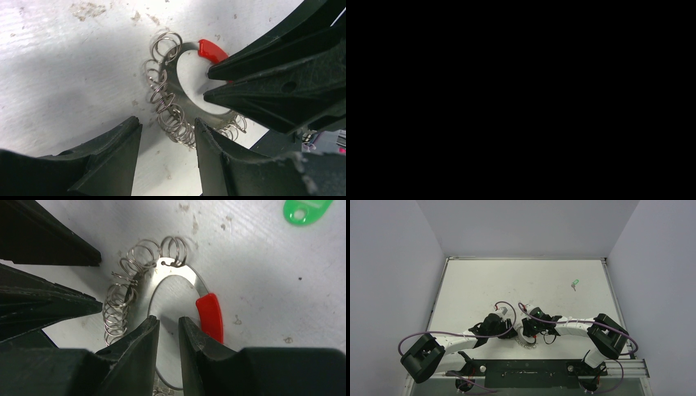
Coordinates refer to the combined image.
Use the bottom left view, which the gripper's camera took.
The side of the gripper that the green tag @ [306, 208] is on is the right.
In this image, the depth of the green tag @ [306, 208] is roughly 10.6 centimetres.
